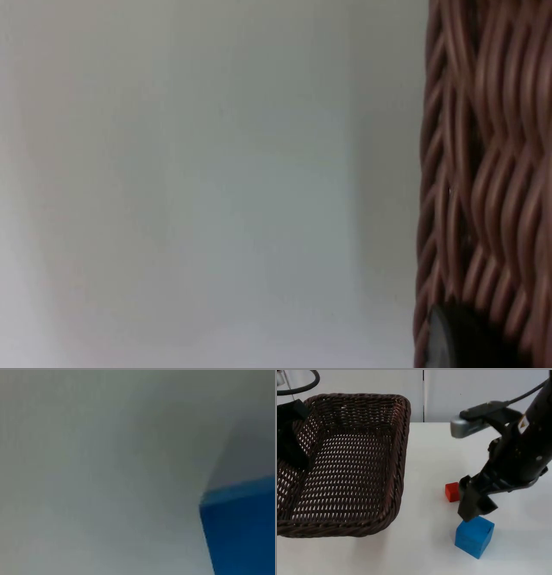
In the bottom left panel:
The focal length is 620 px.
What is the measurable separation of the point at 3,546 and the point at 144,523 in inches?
2.16

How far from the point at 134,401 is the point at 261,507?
74 mm

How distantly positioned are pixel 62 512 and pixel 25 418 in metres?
0.04

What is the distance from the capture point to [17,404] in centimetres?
23.7

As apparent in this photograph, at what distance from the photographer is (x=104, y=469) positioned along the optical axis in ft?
0.77

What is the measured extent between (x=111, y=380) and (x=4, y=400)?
0.135 feet

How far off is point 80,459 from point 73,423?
0.045 ft

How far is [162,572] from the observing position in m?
0.23

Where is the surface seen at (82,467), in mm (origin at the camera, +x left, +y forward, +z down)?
(21, 235, -2)

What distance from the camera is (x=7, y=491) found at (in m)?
0.24

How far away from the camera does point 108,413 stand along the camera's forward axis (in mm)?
233

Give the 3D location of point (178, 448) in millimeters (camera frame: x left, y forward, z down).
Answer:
(-15, 230, -9)

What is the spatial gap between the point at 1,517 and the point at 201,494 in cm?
7.7

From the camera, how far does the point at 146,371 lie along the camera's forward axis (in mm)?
230

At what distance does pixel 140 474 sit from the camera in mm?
232

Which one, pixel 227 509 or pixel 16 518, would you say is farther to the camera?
pixel 16 518

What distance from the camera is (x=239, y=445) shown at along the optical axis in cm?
22.7

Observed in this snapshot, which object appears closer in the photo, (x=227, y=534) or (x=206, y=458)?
(x=227, y=534)

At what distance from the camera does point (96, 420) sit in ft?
0.77

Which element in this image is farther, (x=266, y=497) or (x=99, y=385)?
(x=99, y=385)

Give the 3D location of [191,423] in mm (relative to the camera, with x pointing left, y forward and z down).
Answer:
(-20, 229, -18)
